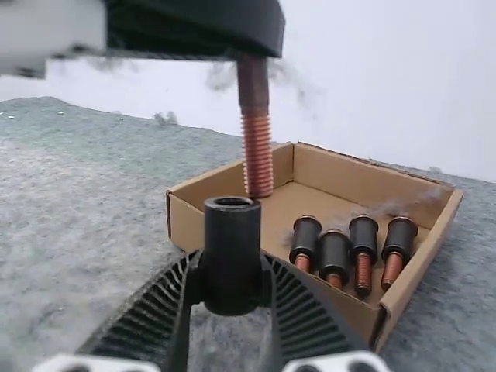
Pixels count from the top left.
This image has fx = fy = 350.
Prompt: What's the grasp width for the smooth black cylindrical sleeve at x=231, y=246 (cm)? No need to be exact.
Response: 2

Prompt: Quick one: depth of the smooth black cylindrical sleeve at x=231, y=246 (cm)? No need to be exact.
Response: 11

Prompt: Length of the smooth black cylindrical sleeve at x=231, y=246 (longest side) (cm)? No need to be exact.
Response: 4

